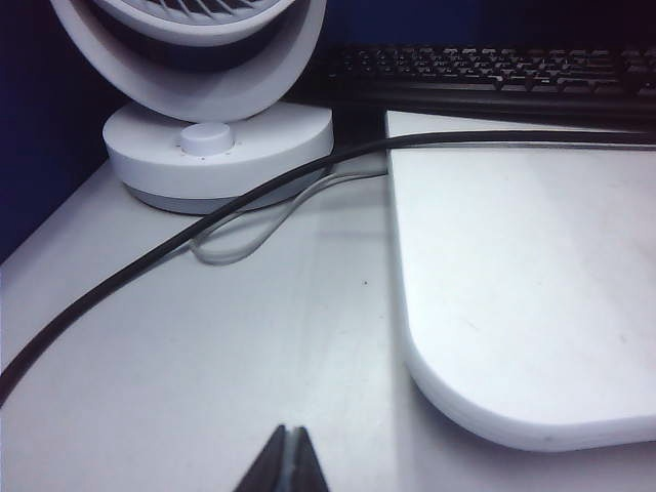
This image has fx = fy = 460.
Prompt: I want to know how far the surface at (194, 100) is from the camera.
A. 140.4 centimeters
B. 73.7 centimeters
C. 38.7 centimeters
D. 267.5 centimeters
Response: C. 38.7 centimeters

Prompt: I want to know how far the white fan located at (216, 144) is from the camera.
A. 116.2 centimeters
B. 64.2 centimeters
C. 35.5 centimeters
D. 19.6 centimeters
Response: C. 35.5 centimeters

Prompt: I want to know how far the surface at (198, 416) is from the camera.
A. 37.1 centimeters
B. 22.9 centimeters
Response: B. 22.9 centimeters

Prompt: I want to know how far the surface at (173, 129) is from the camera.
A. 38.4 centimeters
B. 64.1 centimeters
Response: A. 38.4 centimeters

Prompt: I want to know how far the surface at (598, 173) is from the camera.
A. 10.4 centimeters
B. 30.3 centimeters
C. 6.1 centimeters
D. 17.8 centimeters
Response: B. 30.3 centimeters

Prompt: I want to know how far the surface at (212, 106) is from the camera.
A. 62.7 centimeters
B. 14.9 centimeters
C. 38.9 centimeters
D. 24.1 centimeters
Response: C. 38.9 centimeters

